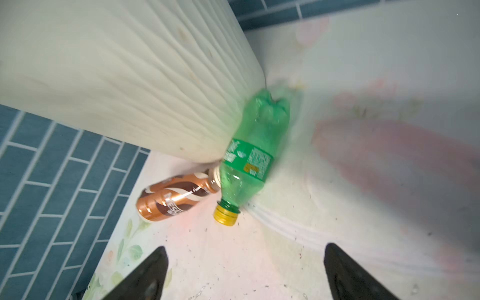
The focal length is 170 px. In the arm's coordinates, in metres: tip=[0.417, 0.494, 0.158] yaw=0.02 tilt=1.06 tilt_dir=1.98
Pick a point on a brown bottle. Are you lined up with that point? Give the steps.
Brown bottle: at (169, 197)
Going straight down, the gripper lands at: (304, 251)
Offset right in the image ≈ -0.172 m
Offset up in the image ≈ 0.066 m
Image right, in the arm's axes = (cos(yaw), sin(yaw)) = (cos(0.02), sin(0.02)) = (1.000, 0.020)
Image up, in the arm's axes = (-sin(yaw), cos(yaw)) = (-0.020, 1.000)
Move = offset right × image right + offset up × image up = -0.172 × (1.000, 0.020) + 0.066 × (-0.020, 1.000) = (-0.173, 0.063) m
New position = tip + move = (0.417, 0.494) + (-0.173, 0.063) = (0.244, 0.557) m
Length of the move = √((-0.173)² + 0.063²) = 0.184 m
Lined up (within 0.02 m)? 0.184 ≥ 0.02, so no
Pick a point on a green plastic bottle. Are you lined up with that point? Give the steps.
Green plastic bottle: at (250, 153)
Going straight down, the gripper lands at: (304, 251)
Offset right in the image ≈ -0.025 m
Offset up in the image ≈ 0.092 m
Image right, in the arm's axes = (cos(yaw), sin(yaw)) = (cos(0.02), sin(0.02)) = (1.000, 0.020)
Image up, in the arm's axes = (-sin(yaw), cos(yaw)) = (-0.020, 1.000)
Move = offset right × image right + offset up × image up = -0.025 × (1.000, 0.020) + 0.092 × (-0.020, 1.000) = (-0.027, 0.091) m
New position = tip + move = (0.417, 0.494) + (-0.027, 0.091) = (0.390, 0.585) m
Length of the move = √((-0.027)² + 0.091²) = 0.095 m
Lined up (within 0.02 m)? 0.095 ≥ 0.02, so no
